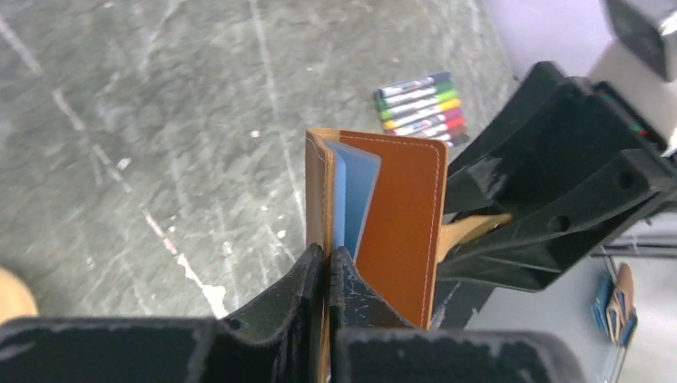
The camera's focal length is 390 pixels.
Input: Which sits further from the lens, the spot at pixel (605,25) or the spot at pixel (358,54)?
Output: The spot at pixel (605,25).
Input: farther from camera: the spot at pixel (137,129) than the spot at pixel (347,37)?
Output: No.
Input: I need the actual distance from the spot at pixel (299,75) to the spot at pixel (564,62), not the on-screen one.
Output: About 19.8 inches.
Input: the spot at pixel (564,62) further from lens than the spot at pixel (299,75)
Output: Yes.
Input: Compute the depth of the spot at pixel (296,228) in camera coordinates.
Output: About 14.8 inches.
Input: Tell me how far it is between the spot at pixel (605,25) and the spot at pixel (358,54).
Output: About 16.6 inches.
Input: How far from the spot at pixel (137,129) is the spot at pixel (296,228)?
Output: About 6.2 inches.
